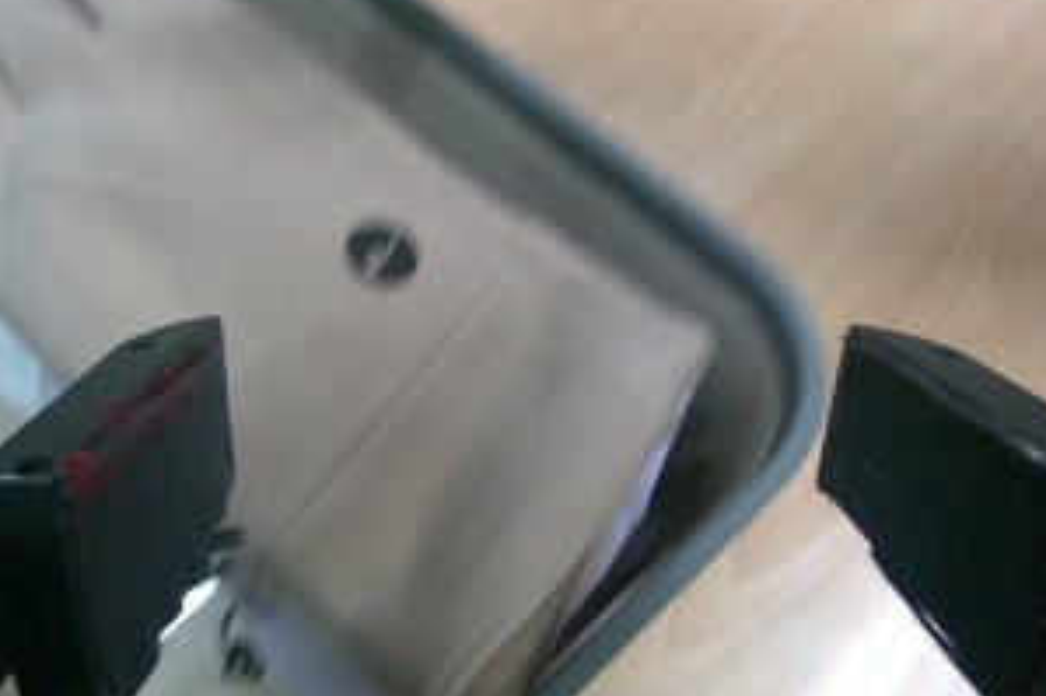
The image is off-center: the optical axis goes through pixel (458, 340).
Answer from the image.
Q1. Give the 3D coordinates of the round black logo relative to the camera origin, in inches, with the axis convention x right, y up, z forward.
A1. (-0.6, 0.7, 5.8)

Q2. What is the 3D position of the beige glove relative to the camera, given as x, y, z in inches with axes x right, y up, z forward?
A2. (-2.4, 1.3, 5.8)

